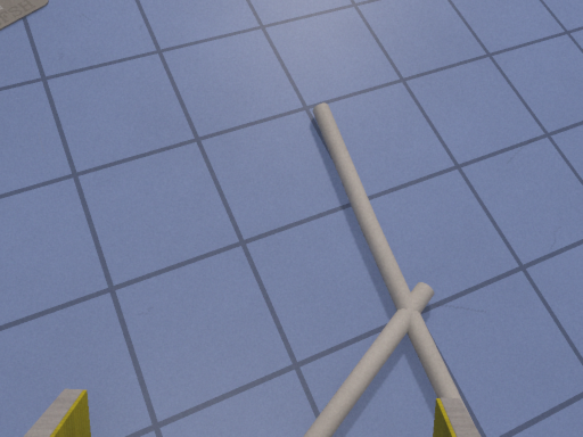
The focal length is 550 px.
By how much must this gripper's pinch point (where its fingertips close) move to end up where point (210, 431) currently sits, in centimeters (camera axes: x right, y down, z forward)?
(-1.5, 0.6, 0.9)

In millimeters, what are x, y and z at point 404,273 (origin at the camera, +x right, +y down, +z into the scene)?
(38, 18, 183)

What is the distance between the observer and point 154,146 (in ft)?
0.633

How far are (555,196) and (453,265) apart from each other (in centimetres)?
5.3

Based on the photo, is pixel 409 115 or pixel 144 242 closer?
pixel 144 242

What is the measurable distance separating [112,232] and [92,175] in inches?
0.89

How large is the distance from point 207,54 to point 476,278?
131 mm

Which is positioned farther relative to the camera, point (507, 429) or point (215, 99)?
point (215, 99)

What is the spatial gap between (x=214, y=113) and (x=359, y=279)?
8.1 centimetres

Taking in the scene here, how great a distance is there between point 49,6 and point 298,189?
12.5 centimetres

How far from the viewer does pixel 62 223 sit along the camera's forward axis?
0.176 m

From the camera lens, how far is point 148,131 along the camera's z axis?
19.5 cm

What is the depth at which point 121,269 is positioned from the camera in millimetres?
172

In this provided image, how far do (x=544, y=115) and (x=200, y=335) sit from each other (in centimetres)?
16.1

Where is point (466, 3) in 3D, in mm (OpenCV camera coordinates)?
(78, -96, 245)

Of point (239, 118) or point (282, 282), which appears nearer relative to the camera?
point (282, 282)

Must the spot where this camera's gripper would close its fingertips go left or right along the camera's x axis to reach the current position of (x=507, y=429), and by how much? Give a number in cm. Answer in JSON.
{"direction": "right", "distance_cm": 7.3}

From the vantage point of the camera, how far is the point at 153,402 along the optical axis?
0.156 meters

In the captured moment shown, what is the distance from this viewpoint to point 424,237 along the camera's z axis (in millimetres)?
190

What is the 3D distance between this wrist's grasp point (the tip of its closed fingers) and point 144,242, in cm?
6.8

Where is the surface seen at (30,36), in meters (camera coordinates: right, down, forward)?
(-0.099, -0.069, 0.208)

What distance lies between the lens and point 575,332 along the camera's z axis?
0.181 m

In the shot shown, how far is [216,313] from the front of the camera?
16.9 centimetres

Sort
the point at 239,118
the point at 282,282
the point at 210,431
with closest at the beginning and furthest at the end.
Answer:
the point at 210,431 → the point at 282,282 → the point at 239,118

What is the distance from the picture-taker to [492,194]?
0.661ft

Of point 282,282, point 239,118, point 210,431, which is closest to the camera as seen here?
point 210,431
